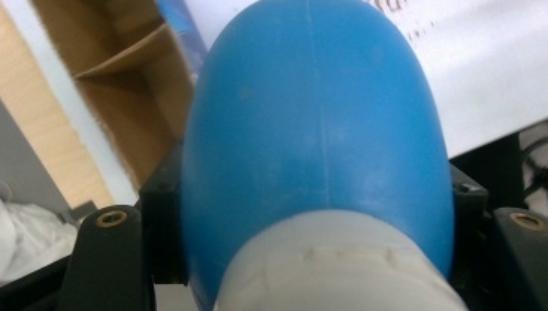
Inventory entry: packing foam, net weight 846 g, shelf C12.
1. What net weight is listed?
The listed net weight is 846 g.
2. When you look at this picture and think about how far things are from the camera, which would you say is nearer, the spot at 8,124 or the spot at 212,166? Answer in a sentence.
Of the spot at 8,124 and the spot at 212,166, the lower depth value goes to the spot at 212,166.
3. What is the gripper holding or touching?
The gripper has a smooth, rounded blue object with a whitish end between its black fingers.
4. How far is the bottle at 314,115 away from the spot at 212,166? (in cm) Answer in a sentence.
The distance from the bottle at 314,115 to the spot at 212,166 is 2.4 cm.
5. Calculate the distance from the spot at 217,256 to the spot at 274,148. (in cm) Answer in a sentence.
Measured in 3D, the distance from the spot at 217,256 to the spot at 274,148 is 2.5 cm.
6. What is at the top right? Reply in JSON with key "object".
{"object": "white surface with printed text"}
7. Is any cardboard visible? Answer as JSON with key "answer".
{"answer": "yes"}
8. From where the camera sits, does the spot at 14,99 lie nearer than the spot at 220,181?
no
